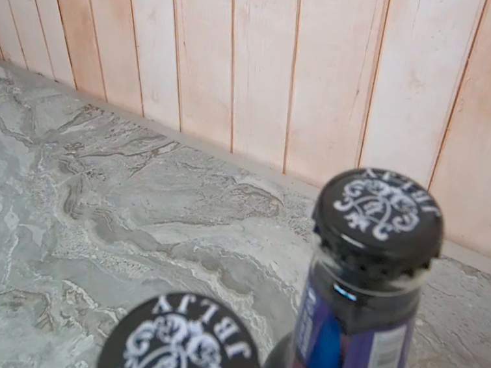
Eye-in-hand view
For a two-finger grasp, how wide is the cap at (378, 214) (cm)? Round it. 3 centimeters
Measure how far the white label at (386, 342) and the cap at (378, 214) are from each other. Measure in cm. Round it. 3 centimeters
